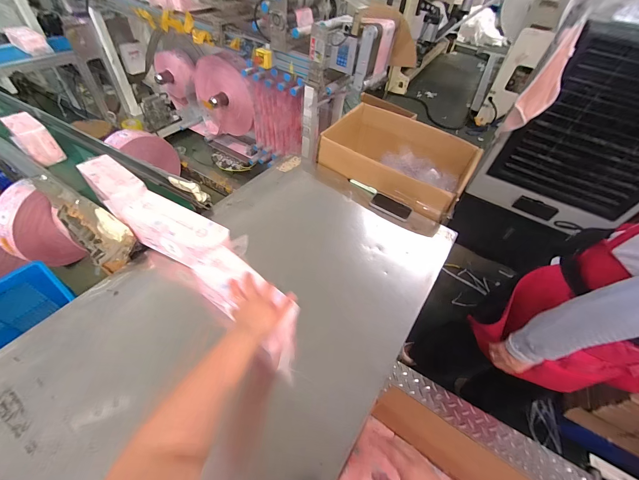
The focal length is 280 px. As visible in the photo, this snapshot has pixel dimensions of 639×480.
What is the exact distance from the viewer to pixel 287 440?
0.646m

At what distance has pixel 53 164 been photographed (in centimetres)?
111.2

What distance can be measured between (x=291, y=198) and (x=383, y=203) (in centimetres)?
34.1

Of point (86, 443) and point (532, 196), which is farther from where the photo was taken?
point (532, 196)

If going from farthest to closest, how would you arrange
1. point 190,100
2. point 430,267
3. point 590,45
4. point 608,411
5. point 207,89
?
point 190,100, point 207,89, point 608,411, point 590,45, point 430,267

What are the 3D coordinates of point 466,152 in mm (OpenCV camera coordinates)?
(632, -375, 1192)

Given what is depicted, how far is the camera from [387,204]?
40.15 inches

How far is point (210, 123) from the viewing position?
2.193 metres

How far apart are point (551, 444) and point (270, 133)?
2.357 m

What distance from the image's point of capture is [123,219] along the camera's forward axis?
0.731 metres

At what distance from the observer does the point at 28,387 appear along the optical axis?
1.866ft

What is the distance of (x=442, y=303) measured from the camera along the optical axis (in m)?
1.855

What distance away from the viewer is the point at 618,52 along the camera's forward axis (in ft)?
3.448

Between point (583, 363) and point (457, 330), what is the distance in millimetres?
847

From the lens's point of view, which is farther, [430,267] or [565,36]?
[565,36]

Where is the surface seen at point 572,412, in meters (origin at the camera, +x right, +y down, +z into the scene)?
(1.239, 0.845, 1.356)

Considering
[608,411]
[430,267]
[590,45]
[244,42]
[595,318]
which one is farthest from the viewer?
[244,42]

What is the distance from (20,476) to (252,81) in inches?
74.73

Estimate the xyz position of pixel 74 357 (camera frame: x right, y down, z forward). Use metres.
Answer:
(-0.550, 0.263, 0.621)

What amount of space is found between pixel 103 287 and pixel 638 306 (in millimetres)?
1138

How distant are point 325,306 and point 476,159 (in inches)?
32.20

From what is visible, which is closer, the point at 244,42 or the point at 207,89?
the point at 244,42

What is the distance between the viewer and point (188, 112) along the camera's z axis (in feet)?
8.124
